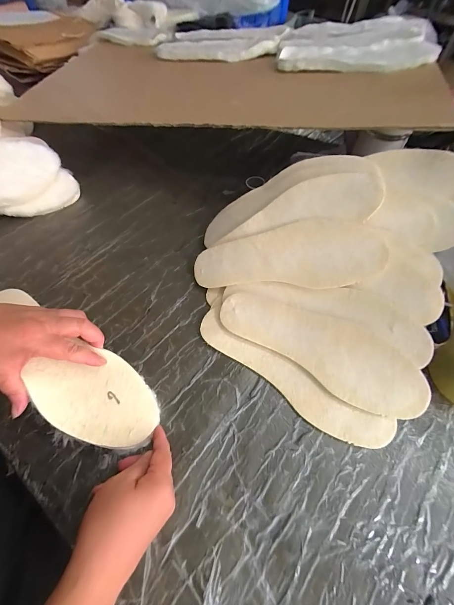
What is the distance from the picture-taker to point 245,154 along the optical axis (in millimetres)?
657

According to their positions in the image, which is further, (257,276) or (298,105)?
(298,105)

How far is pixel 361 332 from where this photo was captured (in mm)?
361

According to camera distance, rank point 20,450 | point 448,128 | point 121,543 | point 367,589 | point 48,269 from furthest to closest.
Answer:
point 48,269, point 448,128, point 20,450, point 367,589, point 121,543

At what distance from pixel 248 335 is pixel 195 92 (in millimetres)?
666

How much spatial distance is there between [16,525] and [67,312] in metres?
0.285

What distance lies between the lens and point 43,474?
314mm

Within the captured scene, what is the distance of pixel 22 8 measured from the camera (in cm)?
89.5

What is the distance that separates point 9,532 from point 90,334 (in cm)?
26.7

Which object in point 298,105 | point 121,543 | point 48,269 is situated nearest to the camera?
point 121,543

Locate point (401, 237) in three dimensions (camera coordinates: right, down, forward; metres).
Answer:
(0.234, -0.086, 0.373)

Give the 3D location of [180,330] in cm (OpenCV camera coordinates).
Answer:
(-7.0, 4.2, 42.0)

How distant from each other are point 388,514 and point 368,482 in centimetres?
3.2

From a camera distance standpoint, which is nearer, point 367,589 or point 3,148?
point 367,589

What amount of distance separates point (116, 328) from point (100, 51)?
0.836m

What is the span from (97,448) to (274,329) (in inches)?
10.34

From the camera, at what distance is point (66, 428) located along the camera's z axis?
0.999ft

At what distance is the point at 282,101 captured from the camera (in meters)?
0.650

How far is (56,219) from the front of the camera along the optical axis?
538 mm

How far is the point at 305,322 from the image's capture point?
0.384m

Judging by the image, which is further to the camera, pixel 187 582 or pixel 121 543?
pixel 187 582

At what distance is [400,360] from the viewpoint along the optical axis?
0.341 m

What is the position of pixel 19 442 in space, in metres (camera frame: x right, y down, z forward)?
(-0.248, 0.167, 0.333)
